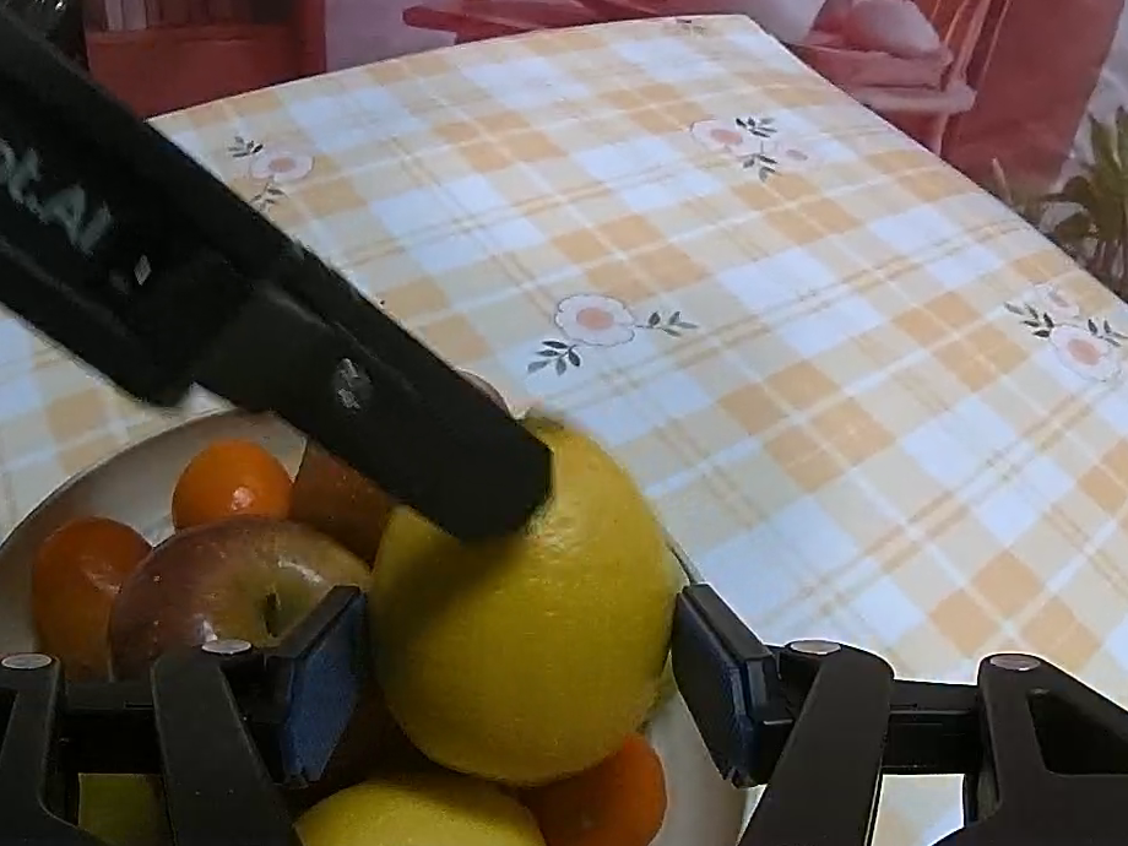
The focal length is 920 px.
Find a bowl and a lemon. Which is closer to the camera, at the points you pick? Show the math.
Bowl: at (124, 488), depth ≈ 23.7 cm
Lemon: at (519, 655), depth ≈ 12.1 cm
Depths: 12.1 < 23.7
Answer: lemon
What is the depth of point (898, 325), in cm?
36.1
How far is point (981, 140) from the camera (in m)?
0.705
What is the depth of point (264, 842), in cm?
6.1
